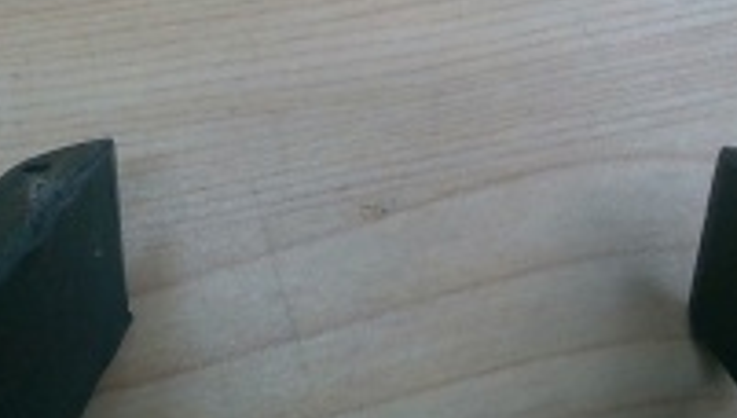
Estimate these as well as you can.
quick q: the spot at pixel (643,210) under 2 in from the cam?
No.
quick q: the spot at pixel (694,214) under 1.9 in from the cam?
No.
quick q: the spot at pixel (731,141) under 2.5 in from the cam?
No.
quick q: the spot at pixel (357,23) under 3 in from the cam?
No.
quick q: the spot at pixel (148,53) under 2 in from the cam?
No.
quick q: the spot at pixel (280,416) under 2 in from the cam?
No.
